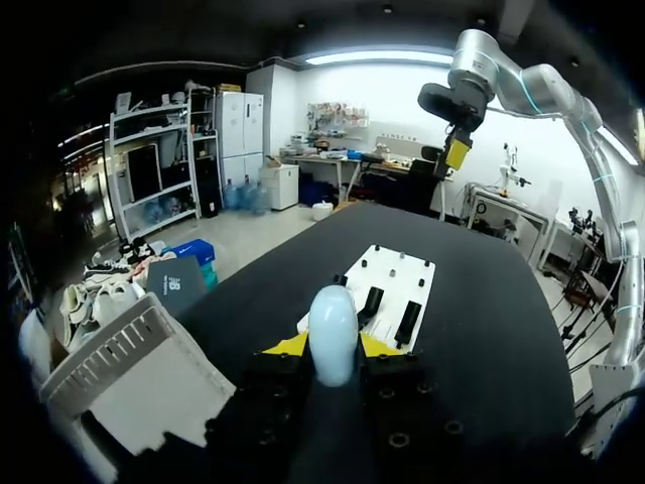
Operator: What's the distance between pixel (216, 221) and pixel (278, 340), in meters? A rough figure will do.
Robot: About 2.82 meters.
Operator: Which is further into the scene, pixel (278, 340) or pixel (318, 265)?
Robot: Pixel (318, 265).
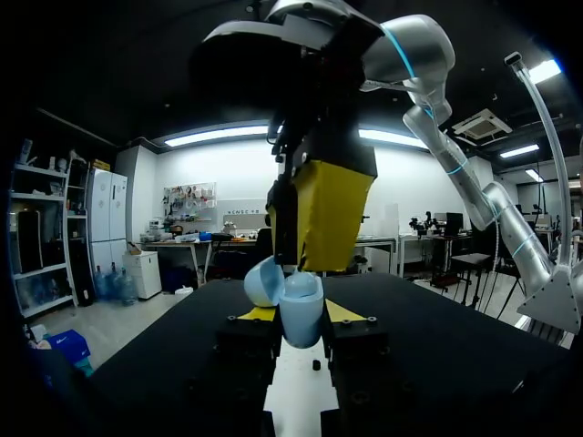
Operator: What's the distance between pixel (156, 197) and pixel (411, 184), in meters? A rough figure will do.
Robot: About 4.99 meters.
